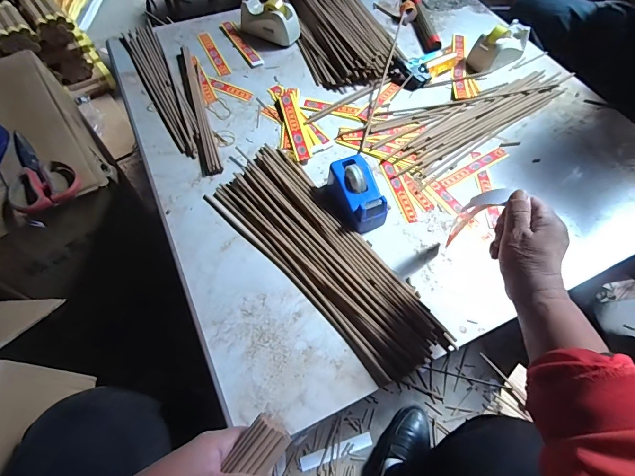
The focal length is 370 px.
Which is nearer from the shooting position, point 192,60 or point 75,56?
point 192,60

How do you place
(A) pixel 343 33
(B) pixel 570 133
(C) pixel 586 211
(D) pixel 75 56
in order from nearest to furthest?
(C) pixel 586 211 < (B) pixel 570 133 < (A) pixel 343 33 < (D) pixel 75 56

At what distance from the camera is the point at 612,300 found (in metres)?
0.83

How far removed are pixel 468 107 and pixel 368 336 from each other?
451 mm

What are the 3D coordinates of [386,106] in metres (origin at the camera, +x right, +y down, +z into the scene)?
(0.122, -0.231, 0.643)

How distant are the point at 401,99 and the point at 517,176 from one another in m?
0.24

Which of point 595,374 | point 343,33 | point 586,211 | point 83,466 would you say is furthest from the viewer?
point 343,33

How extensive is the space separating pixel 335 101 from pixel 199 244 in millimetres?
349

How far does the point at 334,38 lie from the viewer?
69.3 cm

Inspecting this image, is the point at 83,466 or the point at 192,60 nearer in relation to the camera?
the point at 83,466

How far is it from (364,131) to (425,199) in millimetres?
156

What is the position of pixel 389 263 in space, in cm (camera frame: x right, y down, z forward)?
(9.5, 3.4, 48.7)

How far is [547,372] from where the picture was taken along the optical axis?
29.2 cm

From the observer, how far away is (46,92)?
68.2 centimetres

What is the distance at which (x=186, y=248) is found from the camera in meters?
0.50

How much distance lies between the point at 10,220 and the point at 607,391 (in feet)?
2.43

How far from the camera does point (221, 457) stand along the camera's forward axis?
283mm

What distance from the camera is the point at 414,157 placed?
582mm

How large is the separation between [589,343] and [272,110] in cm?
54.4

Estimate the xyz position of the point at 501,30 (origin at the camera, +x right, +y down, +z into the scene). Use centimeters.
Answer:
(33.4, -37.6, 66.5)

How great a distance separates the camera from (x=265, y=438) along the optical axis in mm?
278

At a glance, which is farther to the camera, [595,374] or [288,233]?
[288,233]

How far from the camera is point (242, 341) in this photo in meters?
0.43
